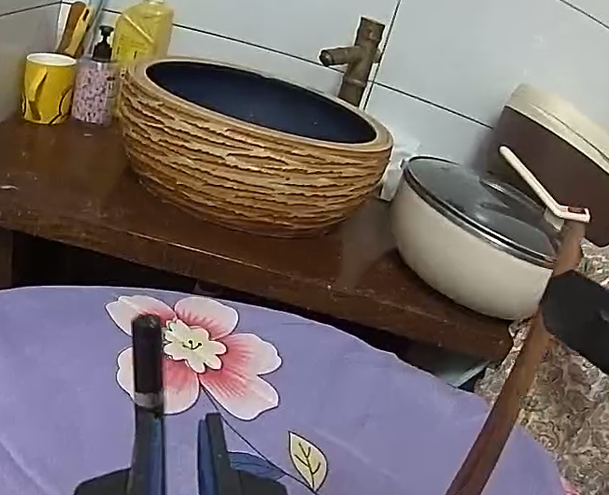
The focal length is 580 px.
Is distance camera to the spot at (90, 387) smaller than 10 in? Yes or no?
no
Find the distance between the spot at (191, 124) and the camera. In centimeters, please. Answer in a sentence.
The spot at (191, 124) lies at roughly 62 cm from the camera.
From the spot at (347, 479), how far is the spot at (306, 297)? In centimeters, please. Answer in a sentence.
The actual distance between the spot at (347, 479) and the spot at (306, 297) is close to 29 cm.
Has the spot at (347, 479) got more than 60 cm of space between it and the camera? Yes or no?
no
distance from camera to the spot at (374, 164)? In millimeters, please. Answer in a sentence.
The spot at (374, 164) is at a depth of 709 mm.
